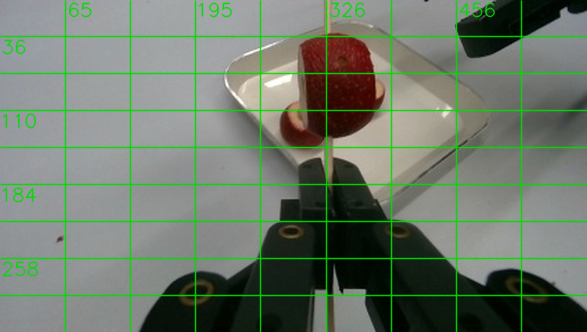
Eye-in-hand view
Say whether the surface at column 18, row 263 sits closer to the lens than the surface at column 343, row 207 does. No
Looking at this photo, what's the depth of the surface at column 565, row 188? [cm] Approximately 19.8 cm
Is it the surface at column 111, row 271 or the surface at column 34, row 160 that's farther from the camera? The surface at column 34, row 160
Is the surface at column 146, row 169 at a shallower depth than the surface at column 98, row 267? No
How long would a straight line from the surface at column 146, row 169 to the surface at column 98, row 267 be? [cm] Approximately 6.0 cm
